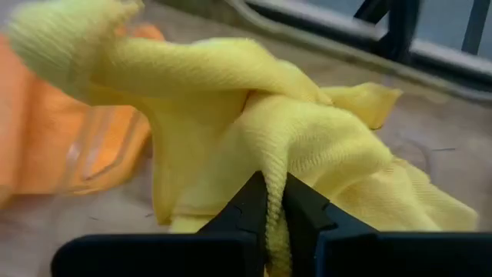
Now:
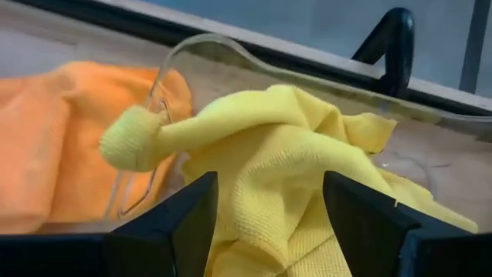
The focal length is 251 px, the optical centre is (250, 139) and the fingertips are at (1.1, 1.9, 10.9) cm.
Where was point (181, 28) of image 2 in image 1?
out of view
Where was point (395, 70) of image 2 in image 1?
[399, 29]
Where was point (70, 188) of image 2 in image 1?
[38, 158]
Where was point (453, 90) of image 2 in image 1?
[458, 53]
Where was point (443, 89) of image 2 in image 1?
[448, 52]
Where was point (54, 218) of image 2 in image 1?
[21, 189]
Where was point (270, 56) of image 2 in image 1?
[264, 8]
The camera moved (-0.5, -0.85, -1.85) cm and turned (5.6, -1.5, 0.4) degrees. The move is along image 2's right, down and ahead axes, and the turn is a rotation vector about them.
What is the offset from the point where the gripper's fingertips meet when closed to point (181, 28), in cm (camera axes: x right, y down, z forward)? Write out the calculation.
In image 1: out of view, so can't triangulate
Depth by eye ≈ 26.4 cm
Right of the camera = (x - centre x) · depth / focal length = (181 - 250) · 26.4 / 251 = -7.3 cm
Down from the camera = (y - centre y) · depth / focal length = (28 - 139) · 26.4 / 251 = -11.7 cm
From the fingertips = (right, down, depth) - fingertips = (-7.3, -11.7, 26.4) - (1.1, 1.9, 10.9) = (-8.4, -13.6, 15.5) cm
Would closing now pinch that exact spot? no
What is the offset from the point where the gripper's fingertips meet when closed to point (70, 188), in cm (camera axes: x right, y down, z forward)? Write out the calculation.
In image 1: (38, 158)
Lens distortion: small
Without the rotation = (38, 158) rotated by (-5.6, 1.5, -0.4) degrees = (47, 184)
Parallax in x = 47 - 70 = -23 px
Pixels from centre = 47 - 250 = -203 px
Depth = (focal length · move right - pixels from centre · move ahead) / parallax = (251 · (-0.5) - (-203) · (-1.85)) / (-23) = (-125.5 - 375.55) / (-23) = -501.05 / (-23) = 21.8 cm
Right of the camera ≈ -15.9 cm
Down from the camera ≈ 4.4 cm
From the fingertips = (right, down, depth) - fingertips = (-15.9, 4.4, 21.8) - (1.1, 1.9, 10.9) = (-17.0, 2.5, 10.9) cm
Would closing now pinch that exact spot? no
